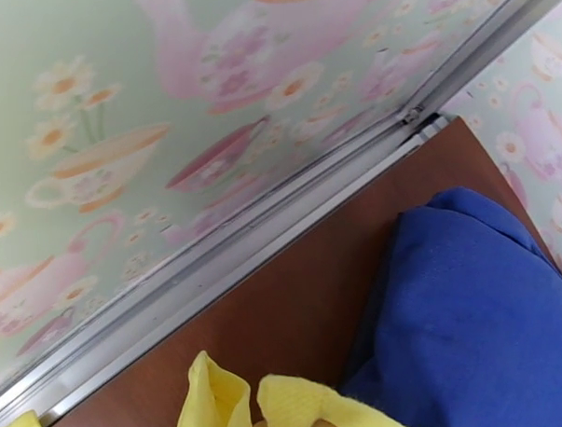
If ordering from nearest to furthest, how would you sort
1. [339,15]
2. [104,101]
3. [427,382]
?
[104,101] → [339,15] → [427,382]

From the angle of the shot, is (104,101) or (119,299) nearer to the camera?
(104,101)

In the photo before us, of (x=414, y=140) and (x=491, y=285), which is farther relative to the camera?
(x=414, y=140)

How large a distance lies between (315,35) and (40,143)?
12.4cm

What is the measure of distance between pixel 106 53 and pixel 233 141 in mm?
127

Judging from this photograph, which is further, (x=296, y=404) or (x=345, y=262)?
(x=345, y=262)

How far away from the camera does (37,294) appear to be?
7.37 inches

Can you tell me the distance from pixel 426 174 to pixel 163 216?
0.907 feet

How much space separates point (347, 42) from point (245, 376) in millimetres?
242

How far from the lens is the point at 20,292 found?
0.17 metres

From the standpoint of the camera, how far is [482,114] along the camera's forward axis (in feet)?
1.36

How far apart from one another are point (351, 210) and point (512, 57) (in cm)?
24.7

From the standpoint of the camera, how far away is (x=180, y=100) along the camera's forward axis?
5.60 inches

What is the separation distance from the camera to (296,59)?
177 mm

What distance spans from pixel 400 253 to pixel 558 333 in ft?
0.63

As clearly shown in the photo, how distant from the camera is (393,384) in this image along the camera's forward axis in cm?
25.2

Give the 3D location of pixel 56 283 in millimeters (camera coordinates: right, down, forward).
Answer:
(-132, 38, 198)

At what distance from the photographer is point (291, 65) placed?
17.9 centimetres

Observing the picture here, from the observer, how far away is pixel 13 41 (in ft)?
0.21

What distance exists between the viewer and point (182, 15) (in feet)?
0.33

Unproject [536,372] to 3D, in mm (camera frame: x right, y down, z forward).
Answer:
(237, 144, 282)

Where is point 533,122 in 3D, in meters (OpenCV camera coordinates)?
(0.278, -0.107, 0.358)

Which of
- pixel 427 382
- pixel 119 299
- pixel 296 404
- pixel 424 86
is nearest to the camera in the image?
pixel 296 404
